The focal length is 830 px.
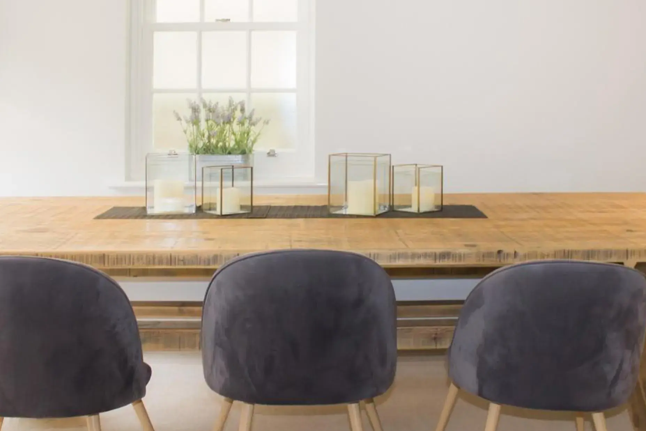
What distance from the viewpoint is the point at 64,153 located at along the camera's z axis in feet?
13.8

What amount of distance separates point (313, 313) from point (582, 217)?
4.33 feet

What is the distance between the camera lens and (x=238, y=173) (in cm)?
307

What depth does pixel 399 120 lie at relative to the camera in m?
4.24

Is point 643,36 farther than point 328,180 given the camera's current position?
Yes

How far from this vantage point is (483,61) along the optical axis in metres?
4.24

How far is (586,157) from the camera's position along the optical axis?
431 cm

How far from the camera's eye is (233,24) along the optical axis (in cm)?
433

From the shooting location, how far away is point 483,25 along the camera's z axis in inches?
167

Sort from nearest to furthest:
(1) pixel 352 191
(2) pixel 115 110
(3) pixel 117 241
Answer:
(3) pixel 117 241
(1) pixel 352 191
(2) pixel 115 110

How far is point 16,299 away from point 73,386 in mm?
269

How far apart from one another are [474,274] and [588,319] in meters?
1.78

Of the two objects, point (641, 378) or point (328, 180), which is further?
point (328, 180)

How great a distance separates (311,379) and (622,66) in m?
2.90

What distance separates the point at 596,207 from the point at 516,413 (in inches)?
34.7

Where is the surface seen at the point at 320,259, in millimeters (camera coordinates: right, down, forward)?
(-8, 111, 2087)

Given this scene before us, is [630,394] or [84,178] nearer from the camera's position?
[630,394]

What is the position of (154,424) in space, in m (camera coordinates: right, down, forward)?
(-0.67, 0.83, 3.28)

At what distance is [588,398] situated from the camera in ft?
7.26

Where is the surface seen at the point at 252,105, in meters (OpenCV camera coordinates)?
(-0.38, -0.59, 4.37)

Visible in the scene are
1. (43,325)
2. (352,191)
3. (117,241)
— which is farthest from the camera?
(352,191)

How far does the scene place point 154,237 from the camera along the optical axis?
8.41ft

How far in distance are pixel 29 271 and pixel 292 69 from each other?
2554mm
